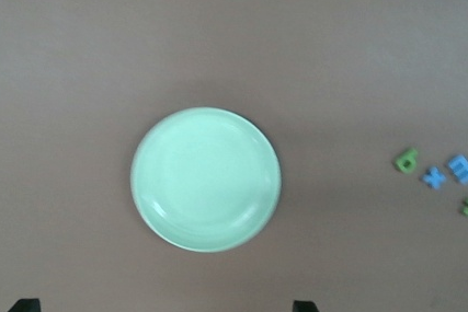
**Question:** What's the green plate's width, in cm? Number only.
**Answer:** 20.4

